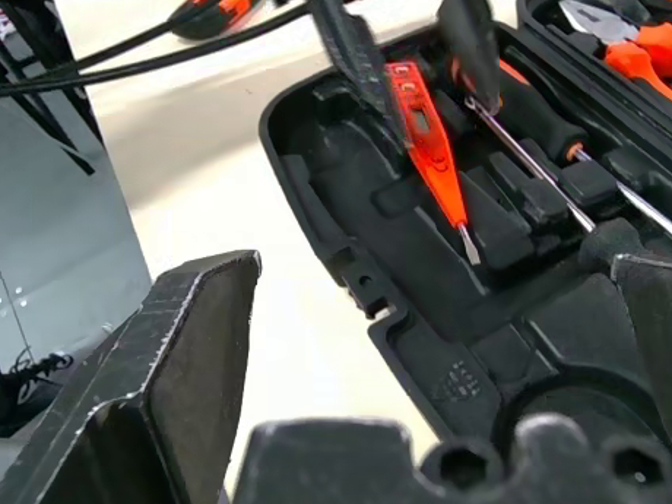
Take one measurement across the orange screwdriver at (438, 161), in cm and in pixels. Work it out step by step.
Real size ~ 1.6 cm
Opposite edges: (416, 168), (453, 158)
Apparent size = sqrt((453 - 416)**2 + (168 - 158)**2) = 38 px
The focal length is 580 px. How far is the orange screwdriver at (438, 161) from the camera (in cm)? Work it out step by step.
Depth = focal length * real size / apparent size = 580 * 1.6 / 38 = 24.4 cm
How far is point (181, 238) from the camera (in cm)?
26.7
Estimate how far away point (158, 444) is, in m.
0.061
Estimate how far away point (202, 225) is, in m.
0.270
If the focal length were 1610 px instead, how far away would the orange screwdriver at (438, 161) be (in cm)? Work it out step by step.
Depth = focal length * real size / apparent size = 1610 * 1.6 / 38 = 67.8 cm
